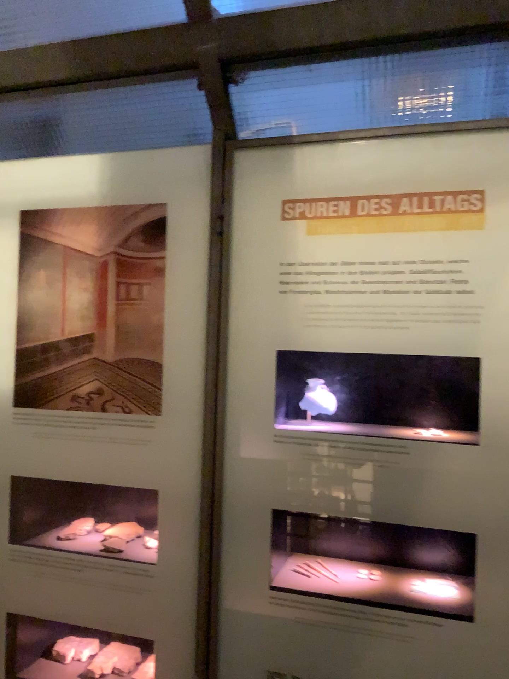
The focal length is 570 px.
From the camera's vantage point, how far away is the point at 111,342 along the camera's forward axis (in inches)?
47.3

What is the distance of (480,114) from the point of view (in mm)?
1002

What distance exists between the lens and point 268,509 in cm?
108

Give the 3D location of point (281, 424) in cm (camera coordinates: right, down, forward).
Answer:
(5, 18, 109)

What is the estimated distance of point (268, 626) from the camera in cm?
107

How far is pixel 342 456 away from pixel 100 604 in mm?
611

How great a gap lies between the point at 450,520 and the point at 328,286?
46cm

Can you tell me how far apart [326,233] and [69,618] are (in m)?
0.97

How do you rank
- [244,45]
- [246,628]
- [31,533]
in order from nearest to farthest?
[244,45] < [246,628] < [31,533]

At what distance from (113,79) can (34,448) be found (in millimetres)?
791

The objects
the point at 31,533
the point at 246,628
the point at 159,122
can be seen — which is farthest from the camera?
the point at 31,533

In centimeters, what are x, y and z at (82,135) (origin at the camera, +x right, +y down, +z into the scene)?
(-37, -42, 121)

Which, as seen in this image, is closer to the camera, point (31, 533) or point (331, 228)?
point (331, 228)

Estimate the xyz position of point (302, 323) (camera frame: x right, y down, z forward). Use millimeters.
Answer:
(92, -16, 1073)

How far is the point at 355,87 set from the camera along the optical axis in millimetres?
1020

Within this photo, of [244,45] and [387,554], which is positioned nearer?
[244,45]

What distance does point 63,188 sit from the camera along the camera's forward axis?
1.25m

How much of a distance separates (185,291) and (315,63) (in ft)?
1.60

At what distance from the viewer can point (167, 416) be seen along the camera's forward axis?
1157 mm

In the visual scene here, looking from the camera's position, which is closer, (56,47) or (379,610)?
(379,610)

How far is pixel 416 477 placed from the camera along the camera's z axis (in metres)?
1.00

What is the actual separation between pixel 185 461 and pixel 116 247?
1.55 feet

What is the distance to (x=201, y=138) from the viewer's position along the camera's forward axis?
1.15 metres
